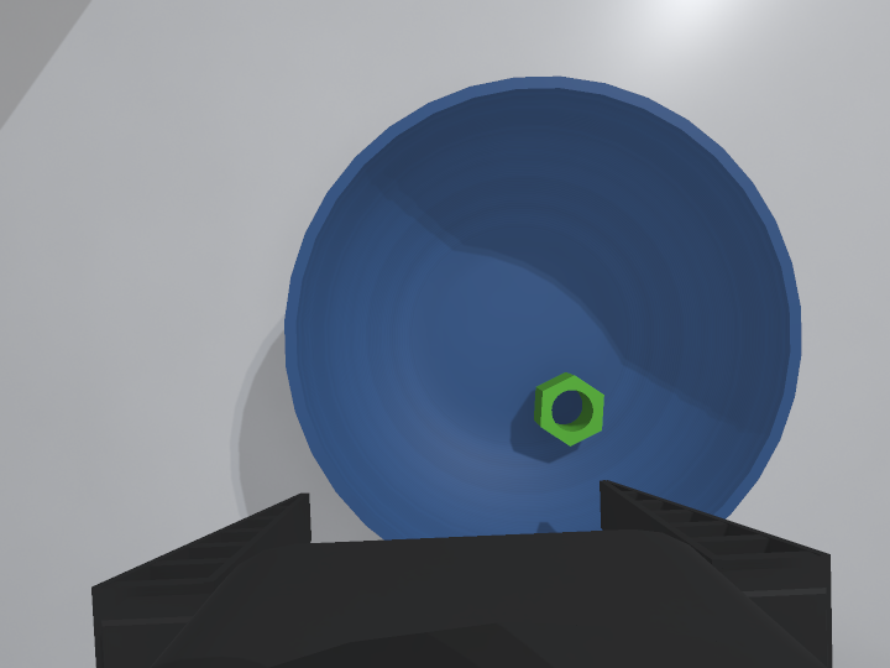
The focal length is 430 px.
Cam view up-or-down from the gripper axis for the bowl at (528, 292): up
the nut left/right of gripper: right
gripper-frame in-plane gripper move to the surface at (58, 563): 14 centimeters to the left, then 3 centimeters down
fingertips → the surface at (570, 207): 10 centimeters
the nut forward distance from tips along the approach axis: 3 centimeters
the surface at (436, 163) fingertip range: 10 centimeters
fingertip plane to the bowl: 3 centimeters
Hand cam up/down from the tool axis for the nut: up
